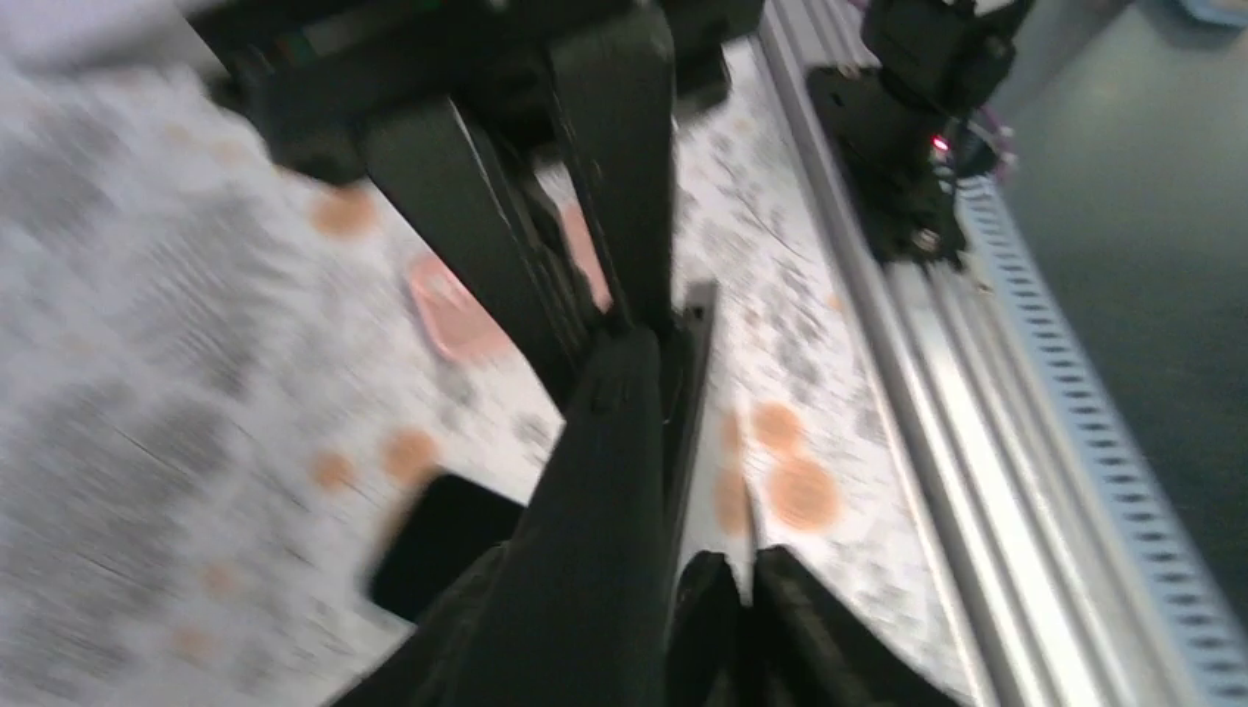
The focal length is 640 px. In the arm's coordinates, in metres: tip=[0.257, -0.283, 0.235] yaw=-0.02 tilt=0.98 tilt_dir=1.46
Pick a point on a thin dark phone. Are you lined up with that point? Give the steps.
Thin dark phone: pixel (461, 519)
Going straight down, the gripper lands at: (638, 582)
Gap right in the image ≈ -0.061 m
Gap up in the image ≈ 0.071 m
Image right, in the arm's axes = (cos(yaw), sin(yaw)) = (cos(-0.02), sin(-0.02)) = (1.000, -0.020)
Image up, in the arm's axes = (-sin(yaw), cos(yaw)) = (0.020, 1.000)
Move = gap right × image right + gap up × image up = -0.061 × (1.000, -0.020) + 0.071 × (0.020, 1.000) = (-0.060, 0.072) m
Goal = tip + move = (0.257, -0.283) + (-0.060, 0.072) = (0.197, -0.211) m
Length of the move = √((-0.060)² + 0.072²) = 0.094 m
Lined up (within 0.02 m)? 0.094 ≥ 0.02, so no
